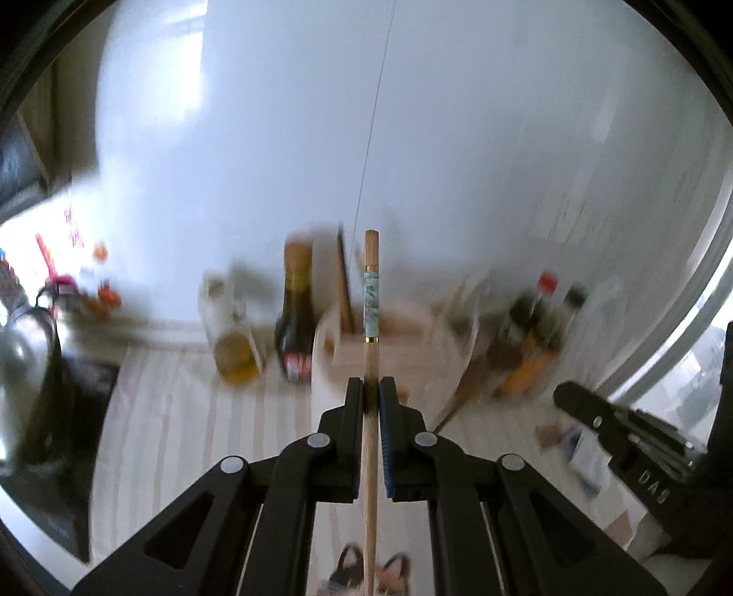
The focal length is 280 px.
Check which of pixel 444,94 and pixel 265,288 is farther from the camera.
a. pixel 265,288 b. pixel 444,94
Answer: a
Check which of pixel 348,332 and pixel 282,335 is farther from the camera.
a. pixel 348,332 b. pixel 282,335
Answer: b
Check which of pixel 183,259 and pixel 542,158 is farther from the camera.
a. pixel 542,158 b. pixel 183,259
Answer: b
Compute the depth of pixel 161,237 in camera coordinates.
a. 61.5 cm b. 28.7 cm c. 13.4 cm d. 6.2 cm
Answer: b
